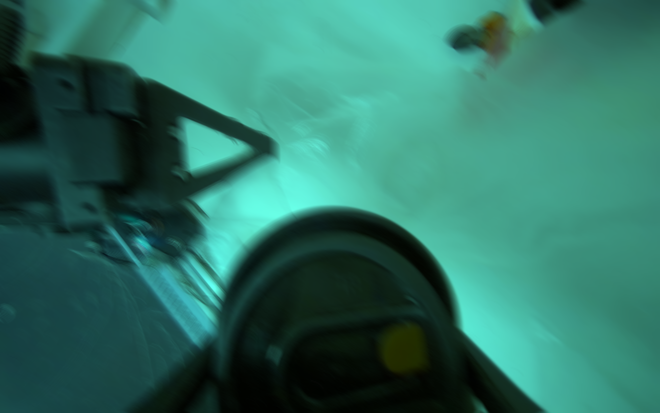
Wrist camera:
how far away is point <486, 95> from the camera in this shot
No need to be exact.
Around 12 inches.

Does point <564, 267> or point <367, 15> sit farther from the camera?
Point <367, 15>.

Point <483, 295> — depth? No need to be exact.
Around 11 inches.

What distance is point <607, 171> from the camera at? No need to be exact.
Around 10 inches.

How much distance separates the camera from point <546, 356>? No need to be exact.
Around 10 inches.

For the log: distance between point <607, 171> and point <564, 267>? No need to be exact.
Around 5 inches.

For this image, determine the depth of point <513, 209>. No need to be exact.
Around 11 inches.

